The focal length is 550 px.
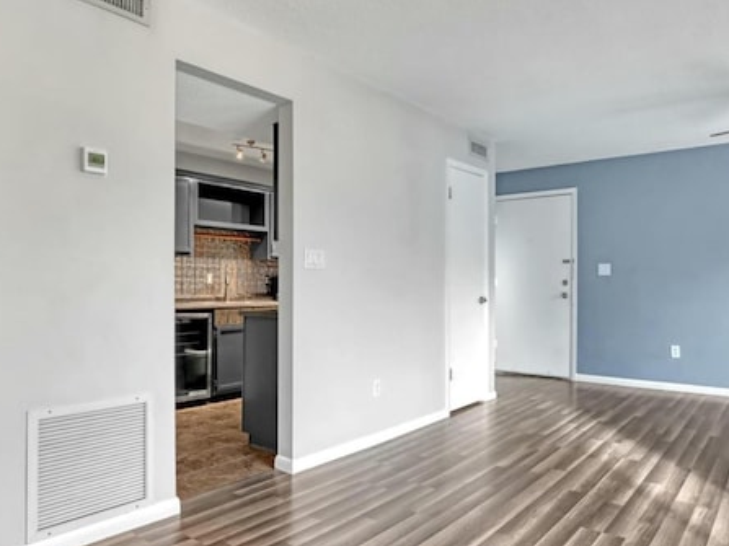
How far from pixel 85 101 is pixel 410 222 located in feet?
7.85

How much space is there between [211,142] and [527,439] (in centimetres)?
384

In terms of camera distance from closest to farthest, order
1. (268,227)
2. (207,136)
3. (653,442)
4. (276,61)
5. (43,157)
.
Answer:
(43,157) < (276,61) < (653,442) < (207,136) < (268,227)

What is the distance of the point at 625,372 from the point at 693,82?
3.24 meters

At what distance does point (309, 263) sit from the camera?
10.8ft

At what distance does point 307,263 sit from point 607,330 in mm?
4010

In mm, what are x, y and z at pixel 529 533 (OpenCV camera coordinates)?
(728, 1147, 2385)

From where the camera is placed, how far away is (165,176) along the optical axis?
2620mm

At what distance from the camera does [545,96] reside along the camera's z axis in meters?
3.98

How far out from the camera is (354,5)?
2.70 metres

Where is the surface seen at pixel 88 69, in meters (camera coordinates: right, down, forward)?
(-1.16, -0.86, 2.36)

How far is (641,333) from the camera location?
223 inches

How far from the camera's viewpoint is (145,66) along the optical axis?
2.55m

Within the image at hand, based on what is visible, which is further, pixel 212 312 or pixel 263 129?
pixel 212 312

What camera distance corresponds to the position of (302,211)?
326 cm

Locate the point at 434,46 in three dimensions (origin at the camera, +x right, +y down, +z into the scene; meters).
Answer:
(0.41, -1.32, 3.14)

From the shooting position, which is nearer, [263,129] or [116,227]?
[116,227]

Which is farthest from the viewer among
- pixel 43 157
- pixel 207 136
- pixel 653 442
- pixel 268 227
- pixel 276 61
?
pixel 268 227

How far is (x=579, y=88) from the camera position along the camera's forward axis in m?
3.79

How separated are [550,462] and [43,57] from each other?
3.34 metres

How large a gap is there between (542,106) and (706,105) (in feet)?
4.14

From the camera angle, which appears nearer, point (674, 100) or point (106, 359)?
point (106, 359)

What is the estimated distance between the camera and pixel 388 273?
3.93 meters
